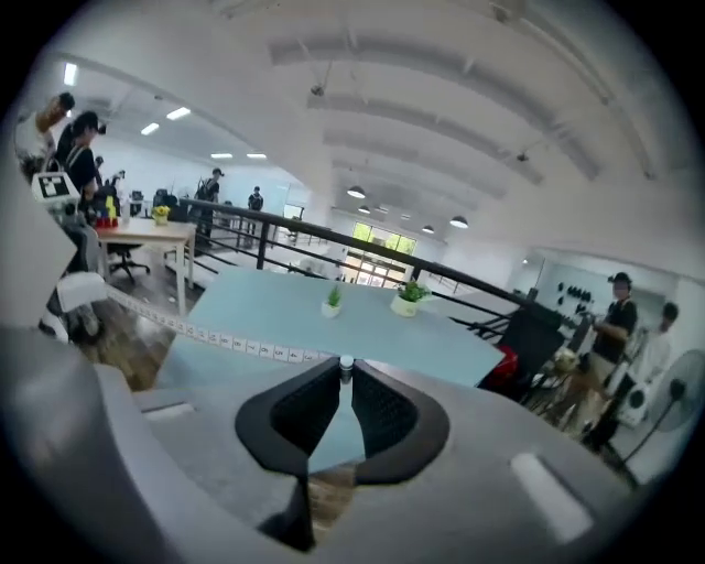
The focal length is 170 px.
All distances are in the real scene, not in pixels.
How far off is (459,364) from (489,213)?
238.88 inches

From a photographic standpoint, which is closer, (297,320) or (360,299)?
(297,320)

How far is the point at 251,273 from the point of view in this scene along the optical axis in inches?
27.73

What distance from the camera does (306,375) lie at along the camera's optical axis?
0.267 feet

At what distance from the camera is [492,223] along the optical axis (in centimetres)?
400.5

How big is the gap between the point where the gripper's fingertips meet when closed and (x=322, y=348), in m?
0.334

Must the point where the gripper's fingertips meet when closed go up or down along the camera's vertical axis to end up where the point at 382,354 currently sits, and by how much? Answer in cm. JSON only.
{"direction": "down", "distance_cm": 16.6}

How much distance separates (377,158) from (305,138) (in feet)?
6.947

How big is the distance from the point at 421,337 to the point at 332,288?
475 mm

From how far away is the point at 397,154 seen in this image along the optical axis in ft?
12.850

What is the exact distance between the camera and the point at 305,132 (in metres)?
3.416

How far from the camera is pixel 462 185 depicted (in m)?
4.020

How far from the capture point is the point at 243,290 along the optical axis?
55.1 centimetres

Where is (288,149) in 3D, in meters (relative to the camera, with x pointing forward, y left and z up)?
(3.340, 1.460, 3.160)

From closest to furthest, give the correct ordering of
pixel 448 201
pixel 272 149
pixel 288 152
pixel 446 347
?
pixel 446 347
pixel 272 149
pixel 288 152
pixel 448 201

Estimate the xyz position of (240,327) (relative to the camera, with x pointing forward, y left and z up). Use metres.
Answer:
(0.379, 0.277, -0.127)

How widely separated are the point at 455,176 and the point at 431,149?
3.910ft

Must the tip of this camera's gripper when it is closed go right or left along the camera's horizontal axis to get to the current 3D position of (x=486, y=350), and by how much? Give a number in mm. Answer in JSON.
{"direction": "right", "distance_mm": 660}

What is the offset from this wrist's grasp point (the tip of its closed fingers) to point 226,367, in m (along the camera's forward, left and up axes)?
(0.153, 0.229, -0.120)

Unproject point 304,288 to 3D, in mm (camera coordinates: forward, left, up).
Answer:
(737, 196, -43)

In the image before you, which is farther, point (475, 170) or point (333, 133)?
point (333, 133)

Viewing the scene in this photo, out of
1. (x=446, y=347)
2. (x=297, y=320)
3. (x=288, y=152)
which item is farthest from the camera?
(x=288, y=152)

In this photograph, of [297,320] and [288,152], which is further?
[288,152]

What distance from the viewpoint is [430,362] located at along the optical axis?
1.505 feet

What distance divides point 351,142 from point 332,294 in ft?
16.928

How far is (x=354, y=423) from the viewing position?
0.774 feet

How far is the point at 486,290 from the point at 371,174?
5.497 m
